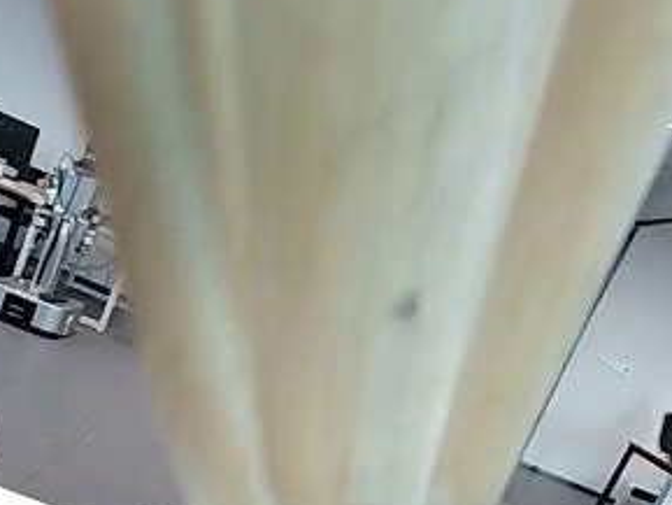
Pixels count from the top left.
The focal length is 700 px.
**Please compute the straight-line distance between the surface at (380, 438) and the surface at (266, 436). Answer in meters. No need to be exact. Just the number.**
0.01

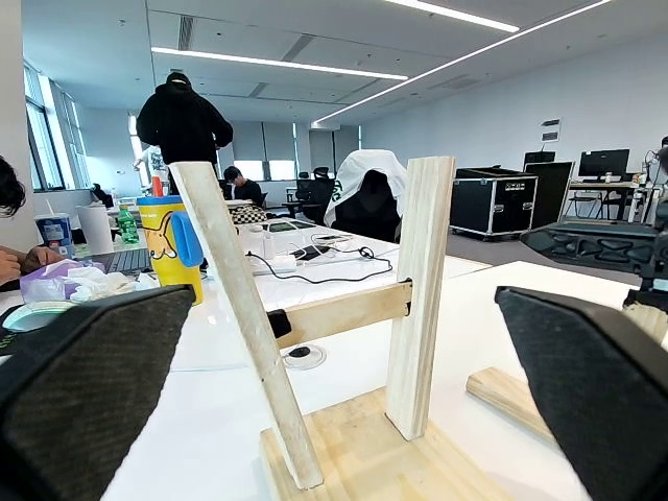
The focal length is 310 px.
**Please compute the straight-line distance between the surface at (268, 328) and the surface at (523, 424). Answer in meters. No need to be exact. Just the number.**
0.25

